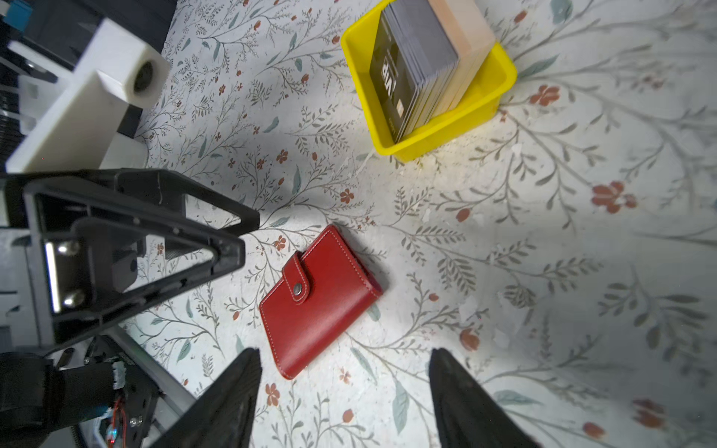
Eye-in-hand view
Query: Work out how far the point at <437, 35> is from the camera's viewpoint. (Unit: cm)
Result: Looks like 17.2 centimetres.
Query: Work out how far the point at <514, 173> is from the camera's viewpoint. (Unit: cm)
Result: Looks like 17.3 centimetres.
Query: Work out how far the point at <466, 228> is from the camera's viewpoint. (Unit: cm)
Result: Looks like 18.0 centimetres.
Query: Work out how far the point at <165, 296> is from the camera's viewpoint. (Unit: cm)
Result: Looks like 12.4 centimetres.
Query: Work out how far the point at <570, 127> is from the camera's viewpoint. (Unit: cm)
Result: Looks like 16.3 centimetres.
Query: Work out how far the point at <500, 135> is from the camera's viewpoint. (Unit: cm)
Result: Looks like 18.2 centimetres.
